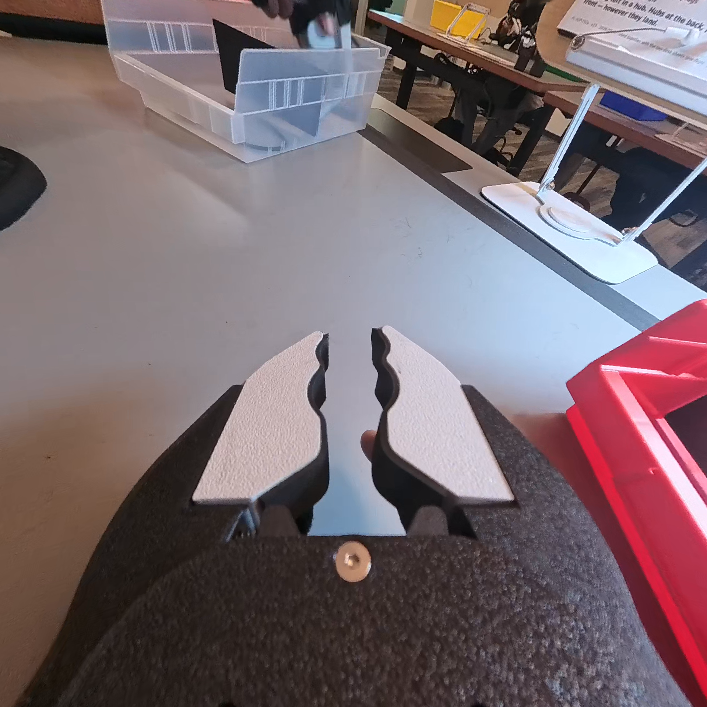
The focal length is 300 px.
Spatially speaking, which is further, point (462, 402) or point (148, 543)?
point (462, 402)

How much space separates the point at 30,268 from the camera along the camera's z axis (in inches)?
8.19

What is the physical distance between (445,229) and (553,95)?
4.709 ft

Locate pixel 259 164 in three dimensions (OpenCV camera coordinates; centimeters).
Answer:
(-11.5, -23.1, 36.3)

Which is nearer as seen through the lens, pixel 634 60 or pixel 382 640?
pixel 382 640

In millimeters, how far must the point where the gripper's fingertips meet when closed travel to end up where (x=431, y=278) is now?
179

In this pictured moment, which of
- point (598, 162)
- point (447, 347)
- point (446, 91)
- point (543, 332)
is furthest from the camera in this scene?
point (446, 91)

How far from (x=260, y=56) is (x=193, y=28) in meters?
0.225

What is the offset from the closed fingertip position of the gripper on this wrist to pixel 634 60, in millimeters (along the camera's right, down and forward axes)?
(272, -275, 143)

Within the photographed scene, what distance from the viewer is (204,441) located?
0.248 ft

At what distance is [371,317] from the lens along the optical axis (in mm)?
244

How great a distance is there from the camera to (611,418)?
0.170m

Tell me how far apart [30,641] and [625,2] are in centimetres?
62.7

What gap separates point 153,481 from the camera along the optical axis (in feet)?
0.216

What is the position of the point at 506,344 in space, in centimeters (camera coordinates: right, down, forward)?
(13.1, -0.7, 25.5)

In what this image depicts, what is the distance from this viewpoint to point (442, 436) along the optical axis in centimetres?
7.7

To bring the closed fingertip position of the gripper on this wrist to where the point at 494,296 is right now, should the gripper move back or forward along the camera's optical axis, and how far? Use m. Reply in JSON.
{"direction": "forward", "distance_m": 0.149}

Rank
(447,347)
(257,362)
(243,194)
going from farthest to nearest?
1. (243,194)
2. (447,347)
3. (257,362)

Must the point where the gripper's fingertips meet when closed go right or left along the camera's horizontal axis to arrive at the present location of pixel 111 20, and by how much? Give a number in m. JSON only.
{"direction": "left", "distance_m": 0.273}

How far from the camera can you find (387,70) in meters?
4.116

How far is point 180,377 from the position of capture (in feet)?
0.595

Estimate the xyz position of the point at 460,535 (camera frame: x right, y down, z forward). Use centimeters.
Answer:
(2.3, 3.9, 6.3)

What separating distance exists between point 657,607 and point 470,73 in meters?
2.090

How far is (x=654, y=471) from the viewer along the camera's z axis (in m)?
0.147

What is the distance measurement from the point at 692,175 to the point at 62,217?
1.977ft

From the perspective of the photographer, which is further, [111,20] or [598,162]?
[598,162]

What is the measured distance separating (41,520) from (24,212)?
24.9 cm
